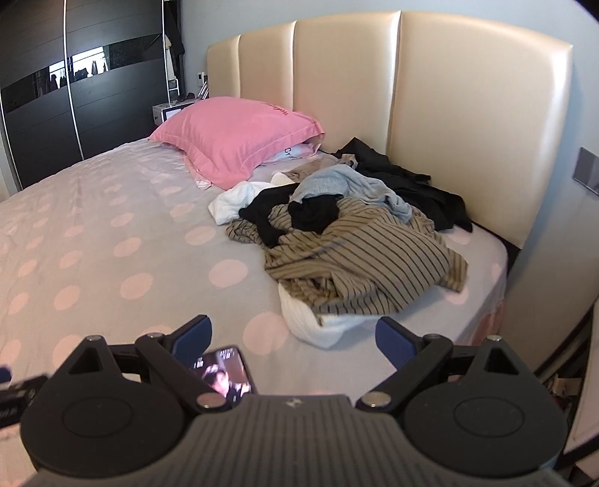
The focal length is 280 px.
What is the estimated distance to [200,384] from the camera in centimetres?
6.2

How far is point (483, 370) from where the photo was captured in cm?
6.1

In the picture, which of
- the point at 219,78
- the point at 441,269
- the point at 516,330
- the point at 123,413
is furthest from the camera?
the point at 219,78

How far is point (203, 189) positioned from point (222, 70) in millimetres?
1013

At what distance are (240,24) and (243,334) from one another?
1599 millimetres

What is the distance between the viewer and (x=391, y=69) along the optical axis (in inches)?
24.34

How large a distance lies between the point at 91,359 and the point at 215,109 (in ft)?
3.59

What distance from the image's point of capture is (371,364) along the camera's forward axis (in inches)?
13.71

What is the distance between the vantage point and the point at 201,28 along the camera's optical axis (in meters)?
1.51

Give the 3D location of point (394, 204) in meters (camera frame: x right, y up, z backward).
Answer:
(0.171, 0.083, -0.458)

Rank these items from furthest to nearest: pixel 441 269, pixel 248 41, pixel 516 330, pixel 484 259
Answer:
pixel 248 41 → pixel 516 330 → pixel 484 259 → pixel 441 269

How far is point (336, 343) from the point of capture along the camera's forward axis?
0.38 metres

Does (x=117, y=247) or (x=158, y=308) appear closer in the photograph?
(x=158, y=308)

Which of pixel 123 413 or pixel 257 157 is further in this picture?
pixel 257 157

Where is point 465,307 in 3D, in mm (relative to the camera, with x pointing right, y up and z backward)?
(297, -95, -420)

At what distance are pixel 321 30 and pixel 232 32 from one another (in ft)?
2.90

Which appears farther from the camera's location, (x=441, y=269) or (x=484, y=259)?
(x=484, y=259)

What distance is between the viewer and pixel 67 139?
5.418ft

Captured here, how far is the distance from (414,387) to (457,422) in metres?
0.02

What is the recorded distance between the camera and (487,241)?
1.850 feet

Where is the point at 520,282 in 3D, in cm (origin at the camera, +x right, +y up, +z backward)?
(64.9, -8.5, -61.1)

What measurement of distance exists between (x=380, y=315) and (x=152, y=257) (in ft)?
1.47

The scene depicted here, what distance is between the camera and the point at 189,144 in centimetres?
94.3
